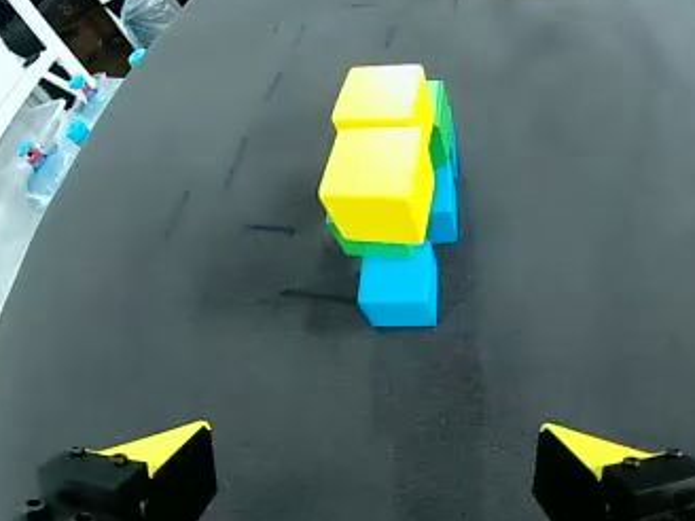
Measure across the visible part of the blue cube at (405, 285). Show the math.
Actual size: about 3.2 cm
Opposite edges: (361, 285), (437, 285)
Apparent size = 437 - 361 = 76 px
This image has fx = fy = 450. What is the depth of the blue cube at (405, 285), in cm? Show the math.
Depth = focal length * actual size / apparent size = 450 * 3.2 / 76 = 18.9 cm
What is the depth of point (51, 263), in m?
0.294
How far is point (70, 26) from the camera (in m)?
1.305
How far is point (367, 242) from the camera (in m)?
0.160
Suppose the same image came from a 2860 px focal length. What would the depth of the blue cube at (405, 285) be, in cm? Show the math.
Depth = focal length * actual size / apparent size = 2860 * 3.2 / 76 = 120.4 cm
